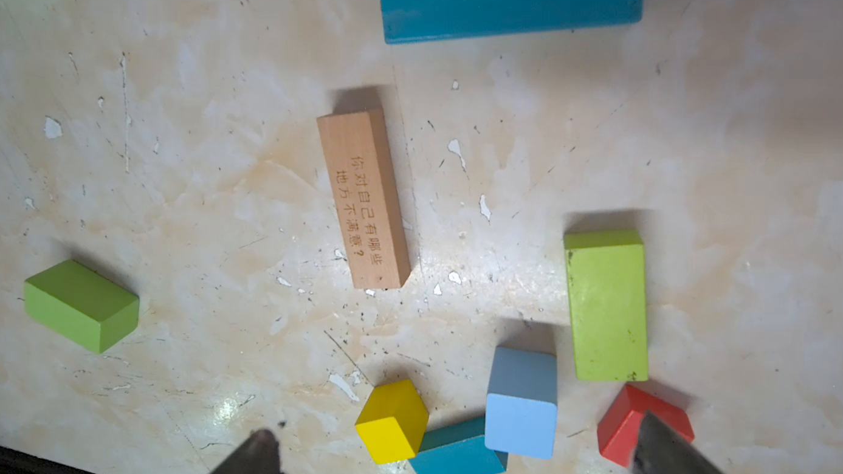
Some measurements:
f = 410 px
In the real world, the longest dimension of the green bar at (x=604, y=256) is about 6.2 centimeters.
The width of the green bar at (x=604, y=256) is 3.0 centimeters.
Side to side, the width of the light blue cube at (x=523, y=377) is about 3.0 centimeters.
Depth comparison of the yellow cube at (x=394, y=418) and the green bar at (x=604, y=256): the farther is the yellow cube.
